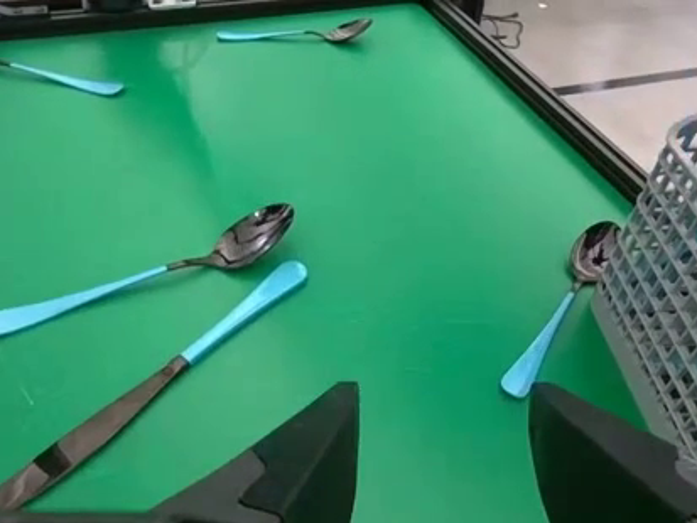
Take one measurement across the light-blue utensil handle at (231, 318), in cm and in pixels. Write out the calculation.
True size ≈ 9.9 cm
Edges: (182, 356), (302, 266)
Apparent size = √((302 - 182)² + (356 - 266)²) = 150 px
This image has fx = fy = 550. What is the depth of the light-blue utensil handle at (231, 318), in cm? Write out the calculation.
Distance = focal length × true size / apparent size = 550 × 9.9 / 150 = 36.3 cm
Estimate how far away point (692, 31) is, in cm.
293.6
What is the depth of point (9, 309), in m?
0.336
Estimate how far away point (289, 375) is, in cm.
32.5
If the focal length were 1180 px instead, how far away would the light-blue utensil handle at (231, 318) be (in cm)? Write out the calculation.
Distance = focal length × true size / apparent size = 1180 × 9.9 / 150 = 77.9 cm
